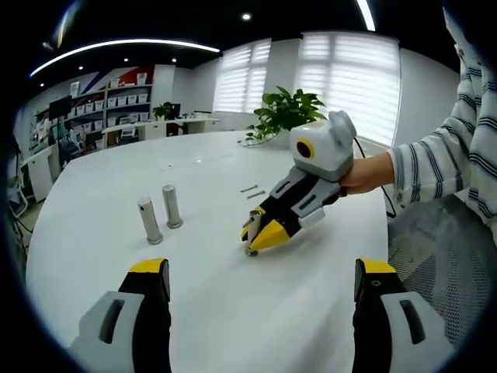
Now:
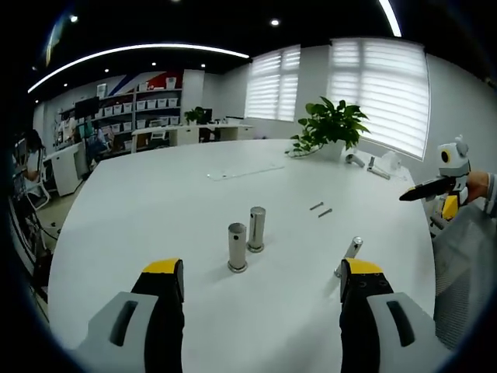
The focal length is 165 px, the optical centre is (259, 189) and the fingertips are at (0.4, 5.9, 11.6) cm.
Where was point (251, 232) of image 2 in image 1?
[168, 209]
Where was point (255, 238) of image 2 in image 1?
[172, 215]
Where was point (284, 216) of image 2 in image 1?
[212, 198]
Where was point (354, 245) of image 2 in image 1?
[251, 218]
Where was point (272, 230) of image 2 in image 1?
[195, 210]
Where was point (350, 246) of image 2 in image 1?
[248, 219]
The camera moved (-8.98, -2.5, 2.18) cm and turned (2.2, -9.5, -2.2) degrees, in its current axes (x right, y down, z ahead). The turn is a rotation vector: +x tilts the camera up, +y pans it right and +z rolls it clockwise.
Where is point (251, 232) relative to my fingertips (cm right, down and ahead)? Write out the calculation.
In image 1: (168, 209)
Lens distortion: too large to triangulate
Estimated depth ≈ 21.5 cm
Right of the camera ≈ -1.0 cm
Down from the camera ≈ 5.8 cm
Offset = (right, down, depth) − fingertips = (-1.0, 5.8, 21.5) − (0.4, 5.9, 11.6) = (-1.4, -0.1, 9.9) cm
Is that point where the fingertips would close? no
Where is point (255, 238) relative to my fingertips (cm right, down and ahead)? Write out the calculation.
In image 1: (172, 215)
Lens distortion: too large to triangulate
Estimated depth ≈ 21.7 cm
Right of the camera ≈ -0.5 cm
Down from the camera ≈ 6.7 cm
Offset = (right, down, depth) − fingertips = (-0.5, 6.7, 21.7) − (0.4, 5.9, 11.6) = (-0.9, 0.8, 10.1) cm
Is that point where the fingertips would close? no
